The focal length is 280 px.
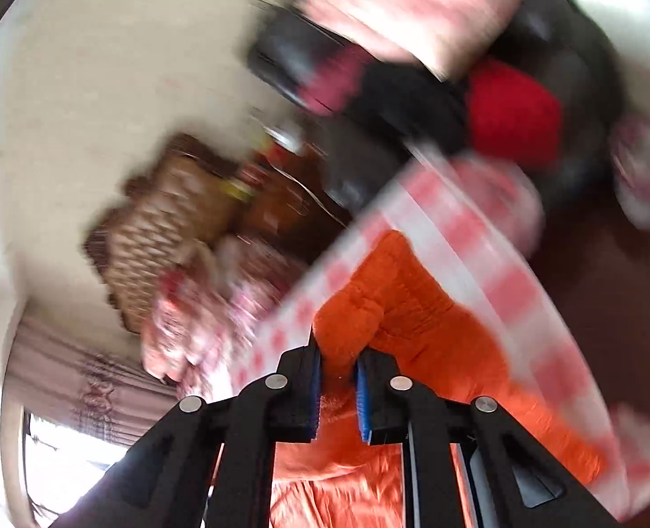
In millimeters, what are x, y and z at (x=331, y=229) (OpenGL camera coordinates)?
(31, 156, -1243)

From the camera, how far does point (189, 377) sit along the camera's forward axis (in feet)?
5.785

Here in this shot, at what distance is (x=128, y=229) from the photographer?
1.458 meters

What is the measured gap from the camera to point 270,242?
1.257m

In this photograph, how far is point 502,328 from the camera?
24.3 cm

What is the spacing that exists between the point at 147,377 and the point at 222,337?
1.913m

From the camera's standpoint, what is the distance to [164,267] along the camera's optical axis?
176.2cm

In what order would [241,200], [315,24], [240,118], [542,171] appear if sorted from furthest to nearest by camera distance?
[241,200]
[240,118]
[315,24]
[542,171]

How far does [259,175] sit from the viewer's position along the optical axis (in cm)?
123.3

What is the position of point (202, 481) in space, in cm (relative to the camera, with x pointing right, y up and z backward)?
(-3.2, -5.5, -4.9)

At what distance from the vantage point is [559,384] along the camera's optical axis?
16.9cm

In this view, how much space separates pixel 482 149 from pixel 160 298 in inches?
61.42

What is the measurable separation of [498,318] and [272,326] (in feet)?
1.692

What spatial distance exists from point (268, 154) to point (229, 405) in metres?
1.224

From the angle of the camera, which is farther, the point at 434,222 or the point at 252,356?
the point at 252,356

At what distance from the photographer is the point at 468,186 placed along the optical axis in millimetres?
444

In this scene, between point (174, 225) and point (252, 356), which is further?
point (174, 225)
